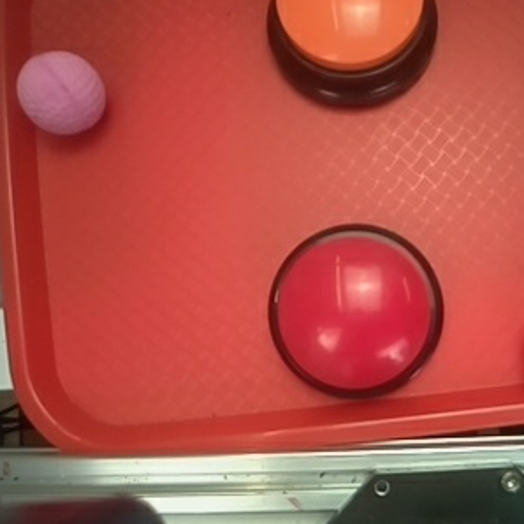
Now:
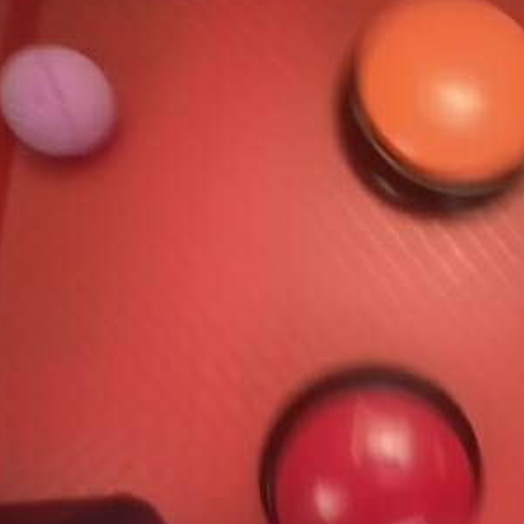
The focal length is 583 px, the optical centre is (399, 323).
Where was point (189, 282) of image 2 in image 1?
[189, 202]
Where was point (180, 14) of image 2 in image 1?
[135, 4]
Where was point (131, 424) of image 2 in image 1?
[170, 318]
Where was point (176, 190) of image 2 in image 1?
[164, 136]
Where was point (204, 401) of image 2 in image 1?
[221, 289]
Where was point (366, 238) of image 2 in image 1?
[315, 137]
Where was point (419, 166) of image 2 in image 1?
[337, 66]
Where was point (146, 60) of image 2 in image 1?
[118, 45]
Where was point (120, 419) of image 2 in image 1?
[162, 316]
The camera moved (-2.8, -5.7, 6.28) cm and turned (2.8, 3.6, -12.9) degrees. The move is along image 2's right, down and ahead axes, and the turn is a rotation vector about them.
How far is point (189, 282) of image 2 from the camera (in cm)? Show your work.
Same point in image 1: (189, 202)
Lens distortion: small
Corrected for the turn = (189, 202) rotated by (-2.8, -3.6, 12.9) degrees = (179, 180)
Disparity in y = 180 − 282 = -102 px
Pixels from centre = 180 − 323 = -143 px
Depth = (focal length × move down − pixels from centre × move ahead) / disparity = (583 × (-5.7) − (-143) × 6.28) / (-102) = (-3323.1 − (-898.04)) / (-102) = -2425.06 / (-102) = 23.8 cm
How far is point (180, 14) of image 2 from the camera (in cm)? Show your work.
Same point in image 1: (135, 4)
Lens distortion: too large to triangulate
Estimated depth ≈ 24.2 cm
